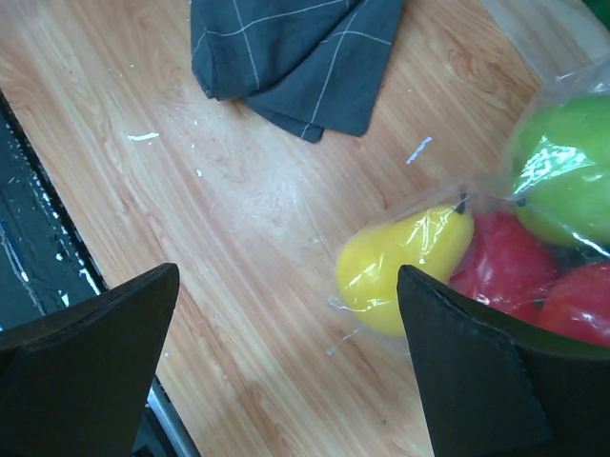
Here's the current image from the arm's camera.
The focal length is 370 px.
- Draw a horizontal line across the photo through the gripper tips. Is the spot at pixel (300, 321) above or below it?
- In the photo, the spot at pixel (300, 321) is below the gripper tips.
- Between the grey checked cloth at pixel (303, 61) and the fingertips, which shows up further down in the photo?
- The fingertips are further down in the photo.
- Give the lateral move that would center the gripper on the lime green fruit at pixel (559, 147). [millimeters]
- From here, 130 mm right.
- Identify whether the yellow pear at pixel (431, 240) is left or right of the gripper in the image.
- The answer is right.
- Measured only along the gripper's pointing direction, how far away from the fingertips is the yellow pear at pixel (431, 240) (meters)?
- Roughly 0.044 m.
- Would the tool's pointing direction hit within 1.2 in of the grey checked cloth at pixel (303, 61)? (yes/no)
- Yes.
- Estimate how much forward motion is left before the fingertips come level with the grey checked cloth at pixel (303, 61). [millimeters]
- Roughly 213 mm ahead of the tips.
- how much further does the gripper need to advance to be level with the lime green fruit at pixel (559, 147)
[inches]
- 2.4 in along the approach axis.
